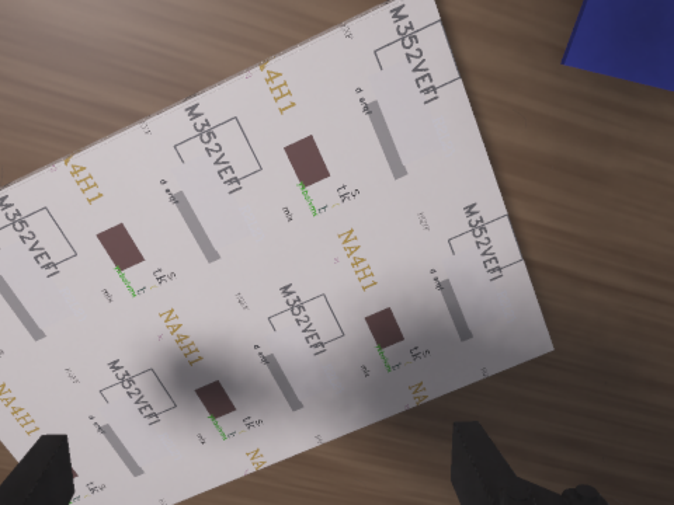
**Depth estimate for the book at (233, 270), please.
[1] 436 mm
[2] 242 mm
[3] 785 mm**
[2]

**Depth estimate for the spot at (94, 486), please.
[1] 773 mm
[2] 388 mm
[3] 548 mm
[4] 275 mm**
[4]

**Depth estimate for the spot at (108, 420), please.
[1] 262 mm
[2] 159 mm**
[1]

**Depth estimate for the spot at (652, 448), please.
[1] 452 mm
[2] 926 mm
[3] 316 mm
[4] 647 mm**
[3]

